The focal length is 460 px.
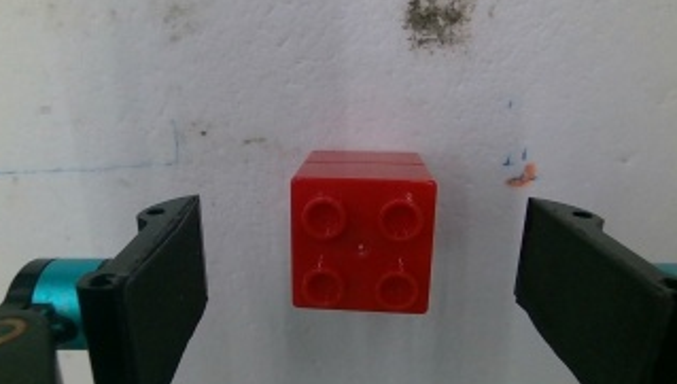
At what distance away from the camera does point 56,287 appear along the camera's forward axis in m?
0.074

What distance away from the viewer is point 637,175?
0.432 ft

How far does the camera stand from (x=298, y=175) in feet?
0.332

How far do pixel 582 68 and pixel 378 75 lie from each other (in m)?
0.054

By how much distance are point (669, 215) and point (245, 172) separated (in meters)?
0.122

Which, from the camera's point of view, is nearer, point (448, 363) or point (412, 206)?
point (412, 206)

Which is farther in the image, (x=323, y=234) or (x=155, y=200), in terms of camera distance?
(x=155, y=200)

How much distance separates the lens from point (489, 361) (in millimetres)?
146

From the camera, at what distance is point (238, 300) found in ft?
0.480

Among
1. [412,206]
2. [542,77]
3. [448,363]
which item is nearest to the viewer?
[412,206]

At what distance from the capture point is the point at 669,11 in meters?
0.122

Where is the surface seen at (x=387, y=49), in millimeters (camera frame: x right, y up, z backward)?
(13, 39, -128)

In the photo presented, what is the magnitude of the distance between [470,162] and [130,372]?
10.2cm

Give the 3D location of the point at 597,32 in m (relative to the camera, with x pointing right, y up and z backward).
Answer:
(0.068, 0.042, -0.124)

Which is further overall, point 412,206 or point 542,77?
point 542,77

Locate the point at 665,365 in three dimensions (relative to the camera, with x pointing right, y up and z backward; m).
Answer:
(0.046, -0.025, -0.067)

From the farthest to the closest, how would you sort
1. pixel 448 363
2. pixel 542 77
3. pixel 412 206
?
pixel 448 363
pixel 542 77
pixel 412 206

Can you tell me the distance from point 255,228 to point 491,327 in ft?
0.260

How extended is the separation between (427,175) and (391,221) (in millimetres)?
16

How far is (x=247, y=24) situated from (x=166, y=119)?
3.7 centimetres

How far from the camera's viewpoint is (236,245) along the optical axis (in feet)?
0.467

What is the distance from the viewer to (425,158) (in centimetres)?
13.3

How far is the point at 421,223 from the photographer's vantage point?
95mm
